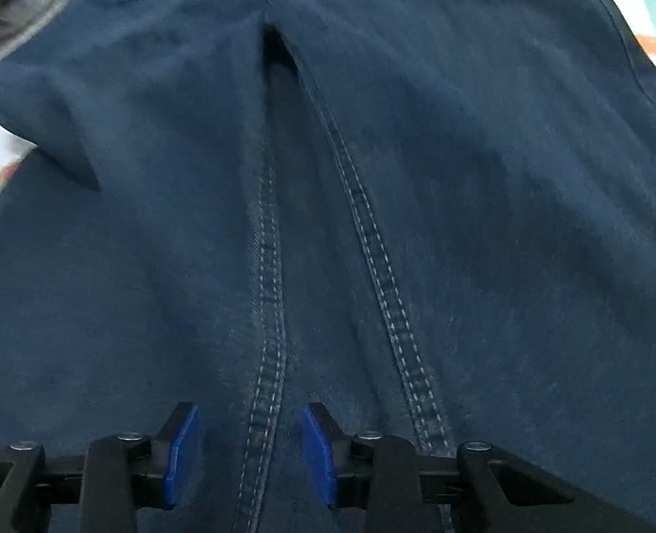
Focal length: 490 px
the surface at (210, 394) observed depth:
0.181 metres
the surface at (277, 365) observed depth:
0.186 metres
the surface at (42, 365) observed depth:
0.201 metres
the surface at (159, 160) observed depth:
0.238 metres
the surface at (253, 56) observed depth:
0.249 metres
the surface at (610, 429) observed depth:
0.168 metres
